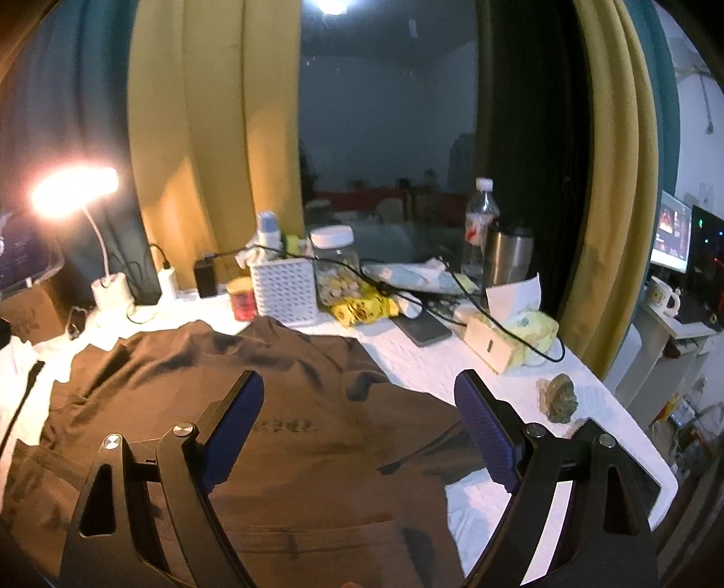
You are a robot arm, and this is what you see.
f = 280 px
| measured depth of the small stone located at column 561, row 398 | 24.0 centimeters |
